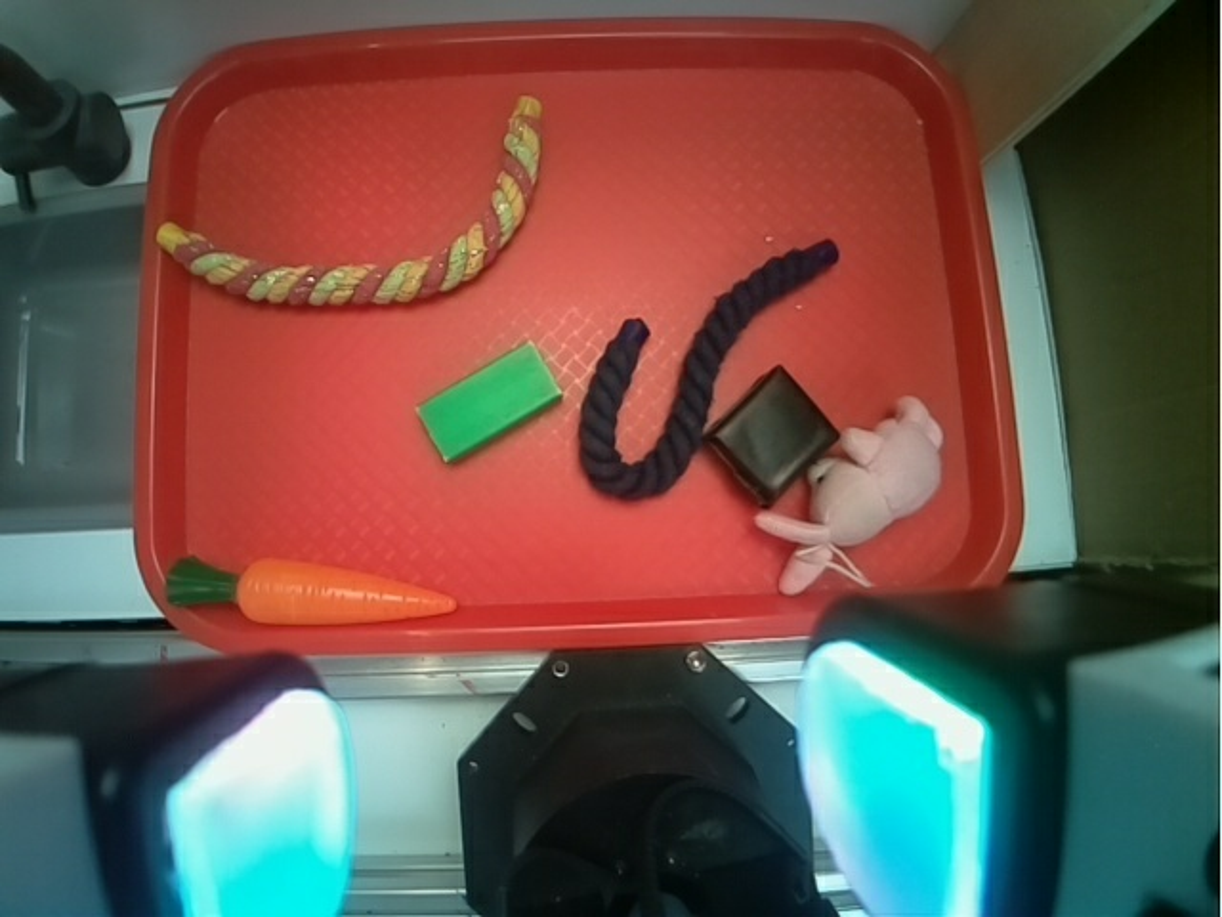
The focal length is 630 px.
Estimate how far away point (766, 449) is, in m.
0.264
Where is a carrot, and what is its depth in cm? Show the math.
Position in the image: (316, 595)
Opposite edges: (167, 584), (455, 606)
Span in pixels = sqrt((455 - 167)**2 + (606 - 584)**2) = 289 px
Actual span ~ 11.9 cm
Distance = focal length * actual span / span in pixels = 630 * 11.9 / 289 = 25.9 cm
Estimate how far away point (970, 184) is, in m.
0.286
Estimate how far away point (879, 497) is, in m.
0.256
